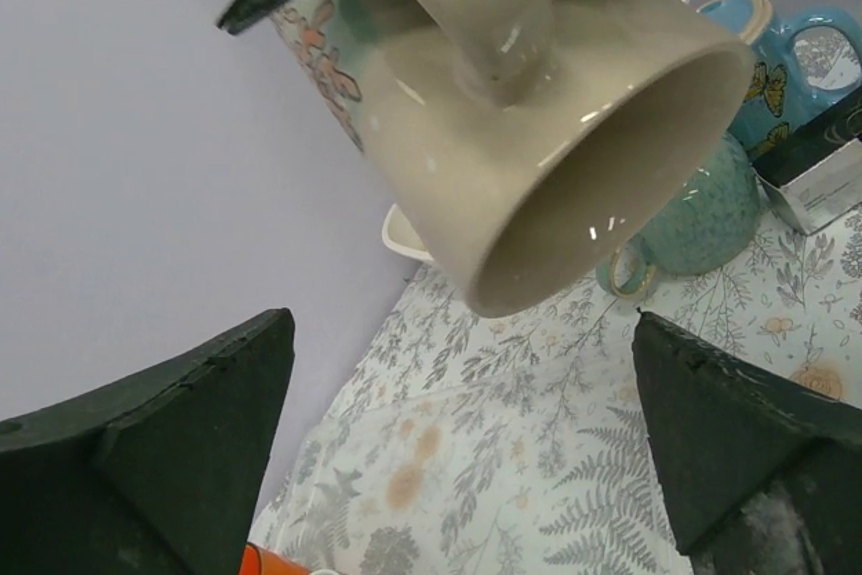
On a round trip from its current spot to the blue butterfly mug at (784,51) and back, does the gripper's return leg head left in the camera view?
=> yes
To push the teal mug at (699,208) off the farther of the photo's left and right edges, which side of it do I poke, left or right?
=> right
